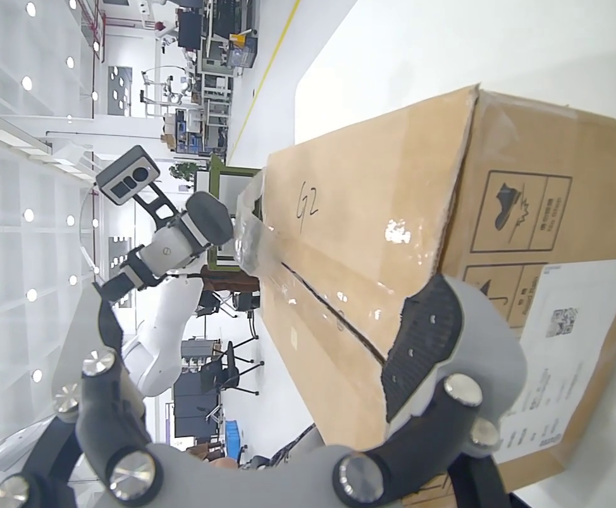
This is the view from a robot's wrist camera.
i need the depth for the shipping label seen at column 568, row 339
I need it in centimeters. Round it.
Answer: It's about 18 centimeters away.
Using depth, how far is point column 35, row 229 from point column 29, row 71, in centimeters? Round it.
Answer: roughly 271 centimeters
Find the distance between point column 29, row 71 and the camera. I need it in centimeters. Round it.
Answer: It's roughly 435 centimeters from the lens.
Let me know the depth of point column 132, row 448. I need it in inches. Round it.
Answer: Roughly 2 inches from the viewpoint.
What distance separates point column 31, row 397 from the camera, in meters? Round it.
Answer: Point column 31, row 397 sits about 4.20 meters away.
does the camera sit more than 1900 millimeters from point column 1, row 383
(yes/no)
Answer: yes
